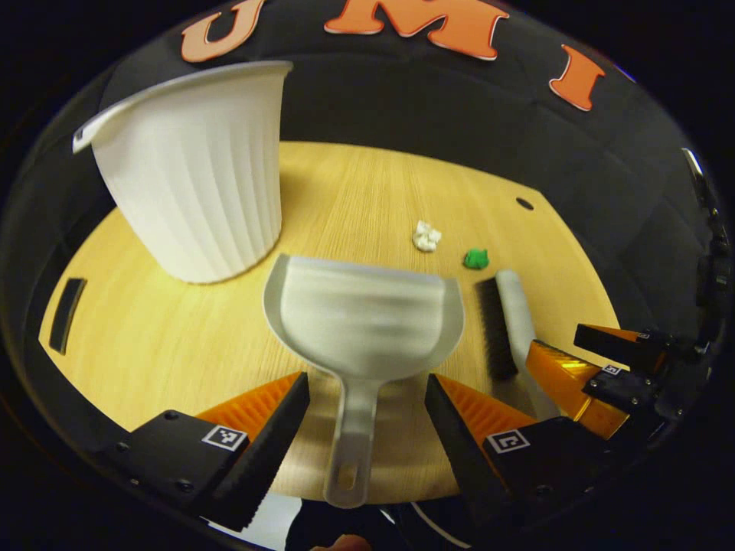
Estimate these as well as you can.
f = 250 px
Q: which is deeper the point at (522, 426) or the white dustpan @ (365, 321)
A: The white dustpan @ (365, 321)
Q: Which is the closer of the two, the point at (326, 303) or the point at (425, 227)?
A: The point at (326, 303)
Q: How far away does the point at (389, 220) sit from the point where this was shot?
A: 30.2 centimetres
